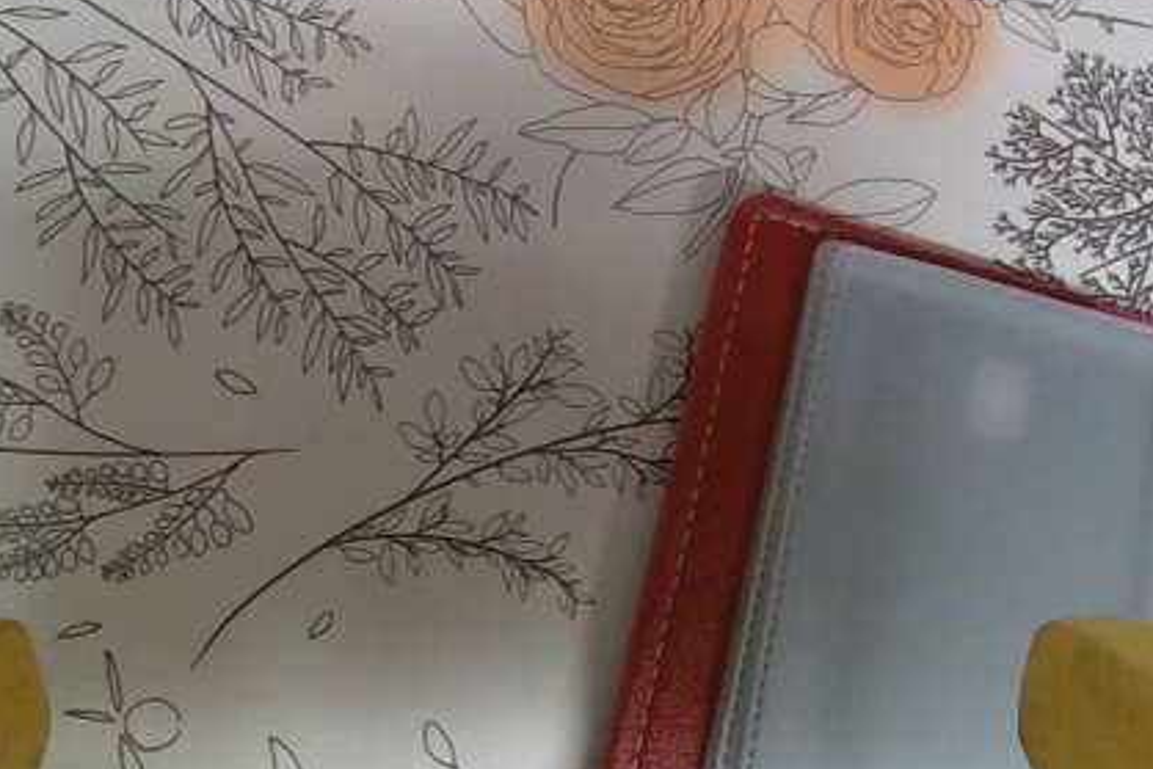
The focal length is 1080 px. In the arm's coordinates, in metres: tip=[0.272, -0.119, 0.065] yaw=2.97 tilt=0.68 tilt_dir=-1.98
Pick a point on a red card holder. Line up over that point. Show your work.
Red card holder: at (693, 585)
Spot straight below the gripper: (497, 604)
Error right in the image: about 0.027 m
Error up in the image: about 0.002 m
Image right, in the arm's axes = (cos(yaw), sin(yaw)) = (cos(2.97), sin(2.97)) = (-0.985, 0.171)
Image up, in the arm's axes = (-sin(yaw), cos(yaw)) = (-0.171, -0.985)
Move = error right * image right + error up * image up = 0.027 * (-0.985, 0.171) + 0.002 * (-0.171, -0.985) = (-0.027, 0.003) m
New position = tip + move = (0.272, -0.119) + (-0.027, 0.003) = (0.245, -0.116) m
Distance to move = sqrt((-0.027)^2 + 0.003^2) = 0.027 m
Lined up already (within 0.02 m)? 0.027 >= 0.02, so no
